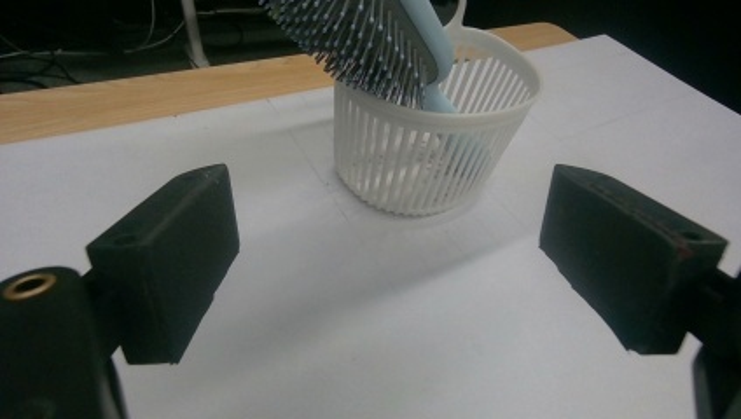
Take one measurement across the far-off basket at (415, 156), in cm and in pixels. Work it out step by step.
Physical size ≈ 15.2 cm
Edges: (339, 173), (537, 72)
Apparent size = √((537 - 339)² + (173 - 72)²) = 222 px
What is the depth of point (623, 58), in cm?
52.0
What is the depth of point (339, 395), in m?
0.193
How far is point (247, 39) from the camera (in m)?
1.730
